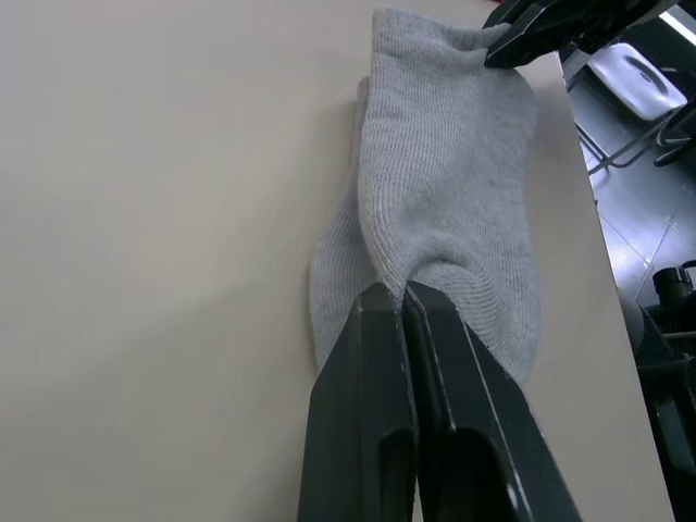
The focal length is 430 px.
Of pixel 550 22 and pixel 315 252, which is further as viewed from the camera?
pixel 550 22

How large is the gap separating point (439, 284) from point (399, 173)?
0.123 feet

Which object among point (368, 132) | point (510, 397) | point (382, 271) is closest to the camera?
point (510, 397)

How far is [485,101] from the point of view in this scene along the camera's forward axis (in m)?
0.192

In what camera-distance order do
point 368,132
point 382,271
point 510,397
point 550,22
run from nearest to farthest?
point 510,397
point 382,271
point 368,132
point 550,22

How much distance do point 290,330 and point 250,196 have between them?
4.8cm

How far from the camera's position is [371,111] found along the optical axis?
0.148 metres

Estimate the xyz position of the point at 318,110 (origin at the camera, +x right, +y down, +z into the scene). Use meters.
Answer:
(-0.012, -0.064, 0.180)

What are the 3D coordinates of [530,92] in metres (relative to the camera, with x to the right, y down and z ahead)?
(0.093, -0.086, 0.218)

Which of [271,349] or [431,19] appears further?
[431,19]

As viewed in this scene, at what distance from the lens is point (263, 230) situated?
0.136 m

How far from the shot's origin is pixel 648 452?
0.518ft

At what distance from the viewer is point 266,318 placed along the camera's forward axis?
0.397 ft

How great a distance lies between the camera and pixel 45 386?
0.096 m

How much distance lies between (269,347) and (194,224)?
44mm

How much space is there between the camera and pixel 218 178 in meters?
0.140

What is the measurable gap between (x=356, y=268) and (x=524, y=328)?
53 mm

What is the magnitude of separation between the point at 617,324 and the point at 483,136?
0.336 feet

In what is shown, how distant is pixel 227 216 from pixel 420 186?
60 mm

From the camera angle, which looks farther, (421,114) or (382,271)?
(421,114)

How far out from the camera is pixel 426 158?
0.143 meters

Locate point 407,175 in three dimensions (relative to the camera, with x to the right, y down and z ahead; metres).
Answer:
(0.018, -0.026, 0.131)

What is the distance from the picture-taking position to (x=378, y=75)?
0.158 meters
